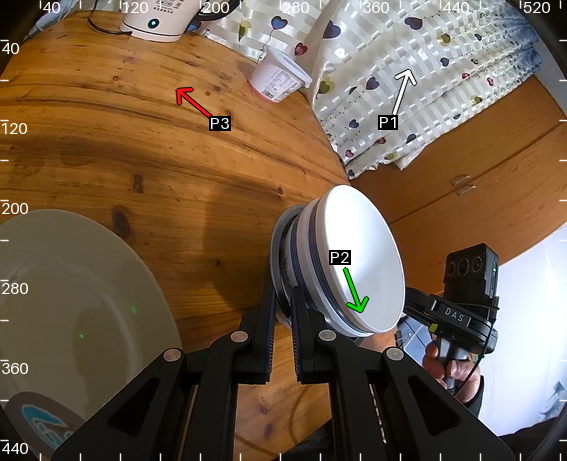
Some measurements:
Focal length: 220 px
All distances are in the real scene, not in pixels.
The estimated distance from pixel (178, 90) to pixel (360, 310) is 31.9 cm.
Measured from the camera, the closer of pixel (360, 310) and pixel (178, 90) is pixel (360, 310).
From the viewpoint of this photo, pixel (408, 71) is 57.4 cm away.
